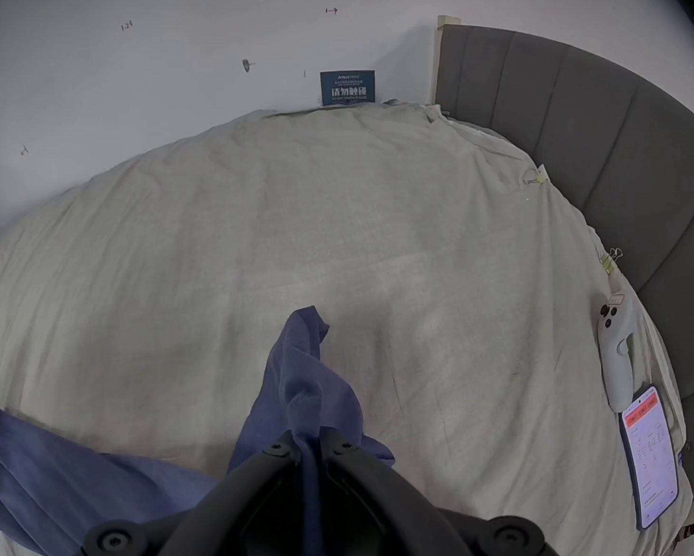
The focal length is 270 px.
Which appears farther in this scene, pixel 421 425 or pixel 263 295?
pixel 263 295

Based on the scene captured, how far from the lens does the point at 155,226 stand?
34.8 cm

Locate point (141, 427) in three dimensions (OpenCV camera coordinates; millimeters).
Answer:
(-185, 131, 169)

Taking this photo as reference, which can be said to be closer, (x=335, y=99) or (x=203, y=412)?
(x=203, y=412)

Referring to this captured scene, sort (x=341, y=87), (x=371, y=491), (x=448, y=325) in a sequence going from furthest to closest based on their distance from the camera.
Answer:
(x=341, y=87)
(x=448, y=325)
(x=371, y=491)

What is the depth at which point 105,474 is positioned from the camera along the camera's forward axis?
11.8cm

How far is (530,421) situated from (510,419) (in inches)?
0.86

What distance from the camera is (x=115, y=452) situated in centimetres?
14.9

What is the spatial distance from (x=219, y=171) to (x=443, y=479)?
21.64 inches

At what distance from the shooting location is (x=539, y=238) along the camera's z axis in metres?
0.307

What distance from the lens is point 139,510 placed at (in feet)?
0.358

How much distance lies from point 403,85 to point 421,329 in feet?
2.996

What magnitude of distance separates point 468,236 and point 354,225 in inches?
5.41

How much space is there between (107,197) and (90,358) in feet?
1.550

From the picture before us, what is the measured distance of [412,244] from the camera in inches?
11.76

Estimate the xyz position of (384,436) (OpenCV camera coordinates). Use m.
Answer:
(0.031, 0.118, 0.180)

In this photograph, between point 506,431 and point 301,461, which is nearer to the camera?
point 301,461

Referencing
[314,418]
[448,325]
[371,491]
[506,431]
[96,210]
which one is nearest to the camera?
[371,491]

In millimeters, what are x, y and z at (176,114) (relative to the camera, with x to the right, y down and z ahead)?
(-536, -568, 680)

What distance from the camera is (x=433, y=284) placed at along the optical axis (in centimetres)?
26.5

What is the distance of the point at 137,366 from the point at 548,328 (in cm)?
42.2

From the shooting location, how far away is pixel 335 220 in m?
0.329

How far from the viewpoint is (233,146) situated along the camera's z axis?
536 millimetres
